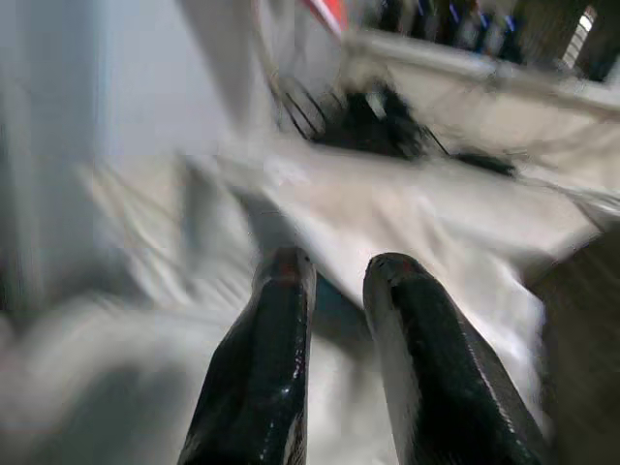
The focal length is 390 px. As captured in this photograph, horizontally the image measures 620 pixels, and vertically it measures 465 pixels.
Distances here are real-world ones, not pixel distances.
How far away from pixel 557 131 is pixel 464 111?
206 mm

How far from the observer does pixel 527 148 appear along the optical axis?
0.908m

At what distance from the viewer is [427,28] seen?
994 mm

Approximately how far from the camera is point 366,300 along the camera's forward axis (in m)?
0.101

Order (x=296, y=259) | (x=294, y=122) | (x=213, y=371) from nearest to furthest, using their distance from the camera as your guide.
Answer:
1. (x=213, y=371)
2. (x=296, y=259)
3. (x=294, y=122)

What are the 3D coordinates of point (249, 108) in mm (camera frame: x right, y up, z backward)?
(-94, 187, -628)

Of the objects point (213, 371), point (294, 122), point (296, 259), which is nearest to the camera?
point (213, 371)

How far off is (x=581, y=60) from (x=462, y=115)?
0.297 m

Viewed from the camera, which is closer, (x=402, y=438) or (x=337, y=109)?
(x=402, y=438)

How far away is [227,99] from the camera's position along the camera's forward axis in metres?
0.565

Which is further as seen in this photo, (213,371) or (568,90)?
(568,90)

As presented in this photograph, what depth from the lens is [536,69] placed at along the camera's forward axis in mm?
900

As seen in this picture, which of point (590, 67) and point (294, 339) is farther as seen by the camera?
point (590, 67)

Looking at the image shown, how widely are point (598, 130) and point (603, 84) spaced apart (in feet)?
0.355

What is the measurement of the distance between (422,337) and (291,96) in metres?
0.726

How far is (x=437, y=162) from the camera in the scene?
853 millimetres

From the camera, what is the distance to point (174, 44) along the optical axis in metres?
0.438

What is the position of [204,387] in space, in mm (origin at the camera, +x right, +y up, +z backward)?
(-16, -26, -62)

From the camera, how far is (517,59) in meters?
0.945

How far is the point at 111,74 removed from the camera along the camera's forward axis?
42.5 centimetres

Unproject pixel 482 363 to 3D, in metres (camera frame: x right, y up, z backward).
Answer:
(0.027, -0.022, -0.060)

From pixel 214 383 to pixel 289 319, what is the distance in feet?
0.050

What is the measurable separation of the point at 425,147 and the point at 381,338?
2.593 feet
